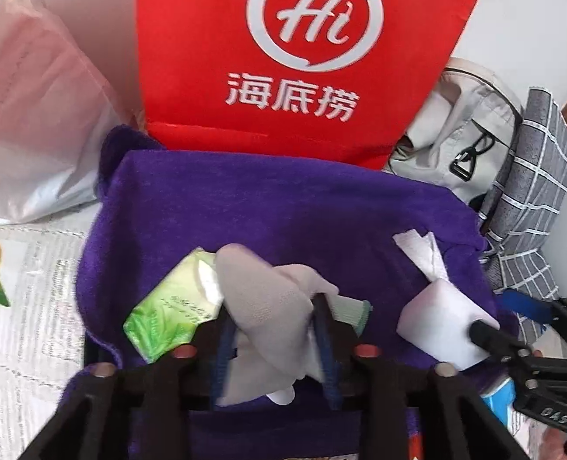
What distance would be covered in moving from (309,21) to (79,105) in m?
0.164

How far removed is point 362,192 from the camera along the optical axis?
0.246 m

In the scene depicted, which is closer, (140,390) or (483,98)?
(140,390)

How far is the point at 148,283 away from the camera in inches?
6.57

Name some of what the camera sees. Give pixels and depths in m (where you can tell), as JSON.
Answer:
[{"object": "white plastic bag", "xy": [16, 112]}, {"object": "red paper bag", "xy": [301, 43], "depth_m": 0.141}, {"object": "grey-white glove", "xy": [266, 309], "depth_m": 0.099}, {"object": "purple towel", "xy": [279, 217], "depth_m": 0.222}, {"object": "green tissue pack", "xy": [169, 309], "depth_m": 0.139}]

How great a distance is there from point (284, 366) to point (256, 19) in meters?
0.187

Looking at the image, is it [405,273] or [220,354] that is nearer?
[220,354]

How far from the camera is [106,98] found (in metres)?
0.157

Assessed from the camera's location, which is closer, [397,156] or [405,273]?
[405,273]

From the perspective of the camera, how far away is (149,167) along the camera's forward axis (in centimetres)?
18.4

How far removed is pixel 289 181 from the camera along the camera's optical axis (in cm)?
22.3

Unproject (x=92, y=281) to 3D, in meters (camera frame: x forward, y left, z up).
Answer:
(0.127, 0.112, -0.030)

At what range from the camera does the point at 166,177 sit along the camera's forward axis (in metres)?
0.190

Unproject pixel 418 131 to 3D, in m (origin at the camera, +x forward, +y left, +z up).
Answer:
(0.238, -0.139, 0.101)

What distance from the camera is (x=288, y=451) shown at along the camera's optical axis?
10.9cm

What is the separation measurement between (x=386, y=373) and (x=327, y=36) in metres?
0.179

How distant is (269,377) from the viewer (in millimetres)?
107

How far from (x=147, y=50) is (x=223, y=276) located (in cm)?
15.5
